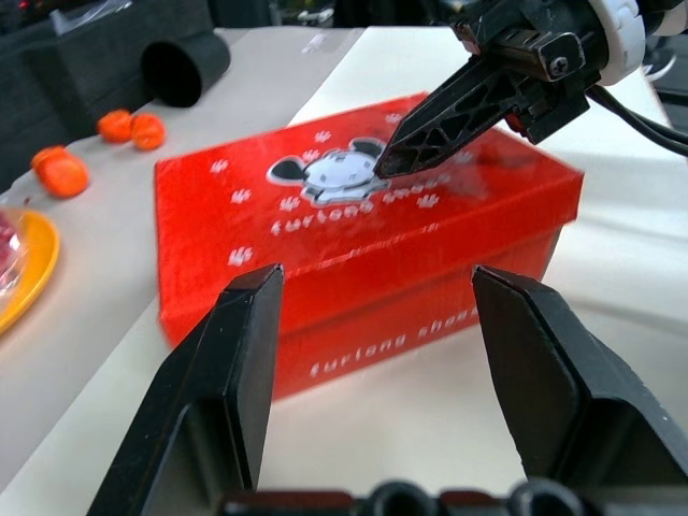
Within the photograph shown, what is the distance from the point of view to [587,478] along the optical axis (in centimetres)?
6.8

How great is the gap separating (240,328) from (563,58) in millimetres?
152

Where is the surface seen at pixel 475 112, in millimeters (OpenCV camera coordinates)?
(60, -67, 192)

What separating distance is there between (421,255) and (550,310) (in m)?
0.115

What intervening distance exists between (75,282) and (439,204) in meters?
0.274

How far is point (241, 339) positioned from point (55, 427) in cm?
22.6

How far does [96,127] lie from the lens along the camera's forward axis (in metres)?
0.484

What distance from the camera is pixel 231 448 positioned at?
2.58 inches

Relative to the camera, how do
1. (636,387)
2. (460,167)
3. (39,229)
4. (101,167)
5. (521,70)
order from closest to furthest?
(636,387)
(521,70)
(460,167)
(39,229)
(101,167)

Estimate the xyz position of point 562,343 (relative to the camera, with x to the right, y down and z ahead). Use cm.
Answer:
(3.5, 1.4, 6.7)

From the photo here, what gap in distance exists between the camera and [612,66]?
0.175 m

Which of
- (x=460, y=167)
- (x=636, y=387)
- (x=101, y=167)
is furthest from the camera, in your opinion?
(x=101, y=167)

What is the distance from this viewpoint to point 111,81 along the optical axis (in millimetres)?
491

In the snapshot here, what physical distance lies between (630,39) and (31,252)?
0.389 m

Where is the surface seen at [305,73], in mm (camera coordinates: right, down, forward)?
(-51, -251, 570)

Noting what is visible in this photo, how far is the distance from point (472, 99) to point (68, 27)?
1.522 ft

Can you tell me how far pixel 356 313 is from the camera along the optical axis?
200 mm

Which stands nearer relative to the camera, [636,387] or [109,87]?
[636,387]

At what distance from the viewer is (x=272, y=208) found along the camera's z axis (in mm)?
212

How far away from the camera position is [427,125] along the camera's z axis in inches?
7.69

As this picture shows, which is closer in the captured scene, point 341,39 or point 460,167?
point 460,167

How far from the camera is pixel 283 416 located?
8.64 inches
